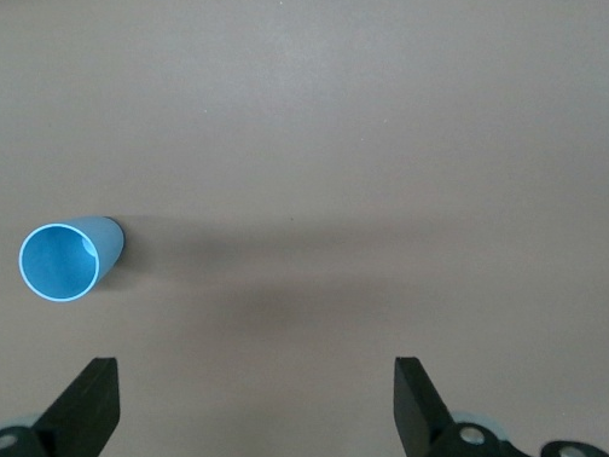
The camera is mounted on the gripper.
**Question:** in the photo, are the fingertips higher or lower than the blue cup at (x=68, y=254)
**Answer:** lower

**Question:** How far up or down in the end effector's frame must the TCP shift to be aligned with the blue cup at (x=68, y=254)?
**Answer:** down 41 millimeters

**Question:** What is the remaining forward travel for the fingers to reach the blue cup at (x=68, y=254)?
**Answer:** 357 millimeters

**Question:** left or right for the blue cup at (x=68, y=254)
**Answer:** left

